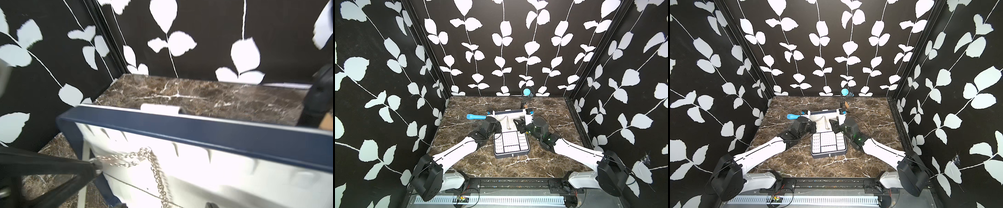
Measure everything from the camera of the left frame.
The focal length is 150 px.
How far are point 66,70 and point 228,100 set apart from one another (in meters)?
0.58

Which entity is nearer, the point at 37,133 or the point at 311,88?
the point at 311,88

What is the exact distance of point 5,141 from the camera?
0.47 meters

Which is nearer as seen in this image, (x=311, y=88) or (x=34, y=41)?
(x=311, y=88)

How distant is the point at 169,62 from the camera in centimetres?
60.3

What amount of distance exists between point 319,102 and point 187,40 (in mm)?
415

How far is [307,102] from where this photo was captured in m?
0.15

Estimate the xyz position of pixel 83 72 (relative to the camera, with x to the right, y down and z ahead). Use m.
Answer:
(-0.340, -0.118, 0.636)

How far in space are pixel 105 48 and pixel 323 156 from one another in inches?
29.84

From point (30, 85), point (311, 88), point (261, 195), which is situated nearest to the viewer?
point (261, 195)

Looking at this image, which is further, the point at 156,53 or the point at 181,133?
the point at 156,53

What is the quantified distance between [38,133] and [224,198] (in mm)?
652

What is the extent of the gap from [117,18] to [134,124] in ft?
1.99

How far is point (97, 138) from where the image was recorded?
177mm

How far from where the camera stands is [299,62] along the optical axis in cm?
37.8

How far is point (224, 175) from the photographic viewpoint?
10.8 centimetres

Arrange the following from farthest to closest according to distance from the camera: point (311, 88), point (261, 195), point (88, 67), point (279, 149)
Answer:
point (88, 67)
point (311, 88)
point (261, 195)
point (279, 149)

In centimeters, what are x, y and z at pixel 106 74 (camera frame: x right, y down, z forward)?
(-27.6, -12.3, 72.2)

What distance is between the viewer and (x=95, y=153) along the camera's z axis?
0.663ft

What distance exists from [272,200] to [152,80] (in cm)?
56.5

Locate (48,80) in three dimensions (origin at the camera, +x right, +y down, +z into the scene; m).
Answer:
(-0.416, -0.074, 0.544)

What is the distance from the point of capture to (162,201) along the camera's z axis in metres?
0.17

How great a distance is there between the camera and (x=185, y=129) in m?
0.10
